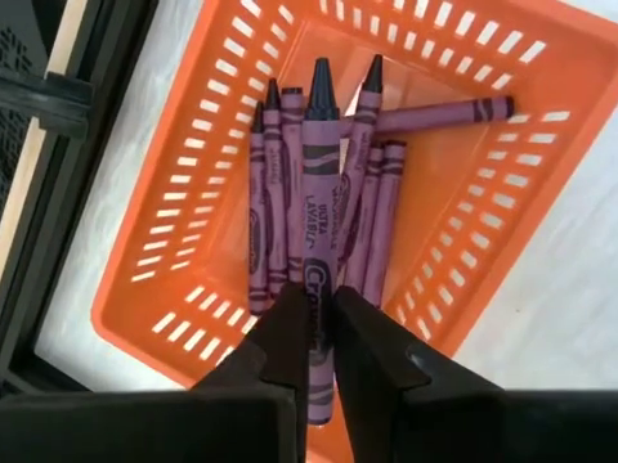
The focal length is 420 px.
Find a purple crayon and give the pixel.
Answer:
(316,193)

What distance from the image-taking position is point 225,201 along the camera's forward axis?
0.626 feet

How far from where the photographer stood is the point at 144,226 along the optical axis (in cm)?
14.6

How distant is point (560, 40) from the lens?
11.7 centimetres

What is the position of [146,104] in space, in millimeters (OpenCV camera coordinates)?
(-77, -59, 191)

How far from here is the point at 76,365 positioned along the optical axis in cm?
23.1

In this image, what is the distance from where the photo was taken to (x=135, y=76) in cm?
18.8

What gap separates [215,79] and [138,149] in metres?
0.076

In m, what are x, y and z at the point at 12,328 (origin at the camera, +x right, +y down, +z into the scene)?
(-0.166, 0.055, 0.221)

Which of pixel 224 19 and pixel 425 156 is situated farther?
pixel 425 156

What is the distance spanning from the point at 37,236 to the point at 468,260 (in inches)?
8.12

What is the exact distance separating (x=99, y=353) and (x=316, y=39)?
199 millimetres

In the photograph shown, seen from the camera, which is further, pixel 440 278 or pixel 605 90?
pixel 440 278

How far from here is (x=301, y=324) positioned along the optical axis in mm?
82

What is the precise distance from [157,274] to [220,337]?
0.038 m

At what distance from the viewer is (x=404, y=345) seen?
74 millimetres

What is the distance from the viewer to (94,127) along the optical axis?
18.6cm
